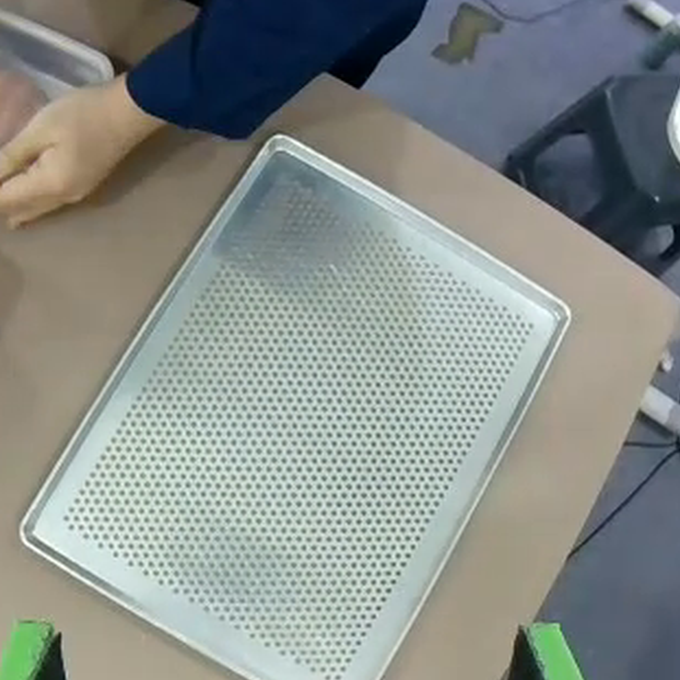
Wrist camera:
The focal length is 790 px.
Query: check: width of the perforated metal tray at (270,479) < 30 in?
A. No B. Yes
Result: B
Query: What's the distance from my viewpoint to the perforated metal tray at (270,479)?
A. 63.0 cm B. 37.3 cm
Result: A
